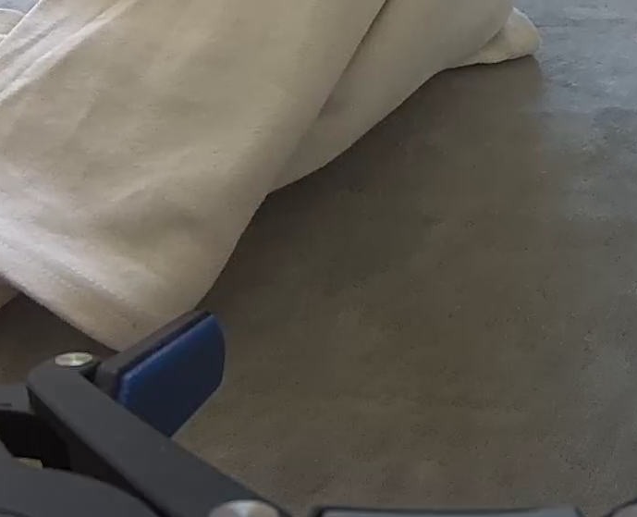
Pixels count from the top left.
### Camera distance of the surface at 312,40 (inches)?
Roughly 7.8 in.

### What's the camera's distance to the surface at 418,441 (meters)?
Roughly 0.191 m.

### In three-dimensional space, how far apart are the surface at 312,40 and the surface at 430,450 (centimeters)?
Roughly 12.4 cm.

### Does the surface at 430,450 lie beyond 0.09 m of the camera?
Yes.

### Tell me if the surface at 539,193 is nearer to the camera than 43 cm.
Yes.

